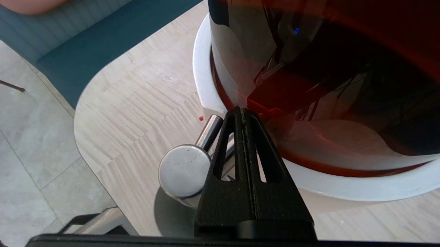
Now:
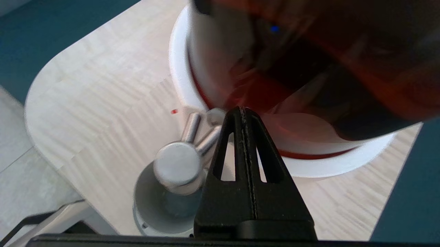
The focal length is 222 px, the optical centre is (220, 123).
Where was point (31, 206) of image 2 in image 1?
[81, 207]
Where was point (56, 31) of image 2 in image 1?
[110, 49]
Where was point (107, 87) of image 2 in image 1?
[145, 96]
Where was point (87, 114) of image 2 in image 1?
[125, 122]
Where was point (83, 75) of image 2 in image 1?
[125, 86]
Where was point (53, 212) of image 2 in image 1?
[97, 214]
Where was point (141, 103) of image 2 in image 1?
[175, 112]
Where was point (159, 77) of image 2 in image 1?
[194, 87]
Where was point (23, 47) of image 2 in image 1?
[83, 63]
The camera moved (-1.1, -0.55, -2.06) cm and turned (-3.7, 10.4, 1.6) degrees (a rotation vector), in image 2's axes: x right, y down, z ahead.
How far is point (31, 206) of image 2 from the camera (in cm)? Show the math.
Match in image 1: (81, 207)
Lens distortion: small
Corrected for the turn = (81, 207) rotated by (3.7, -10.4, -1.6) degrees = (24, 207)
Disparity in x = 24 - 31 = -7 px, too small to triangulate
Estimated depth ≈ 101.2 cm
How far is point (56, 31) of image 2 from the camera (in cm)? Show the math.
Match in image 1: (110, 49)
Lens distortion: small
Corrected for the turn = (110, 49) rotated by (3.7, -10.4, -1.6) degrees = (48, 27)
Disparity in x = 48 - 56 = -8 px, too small to triangulate
Estimated depth ≈ 79.5 cm
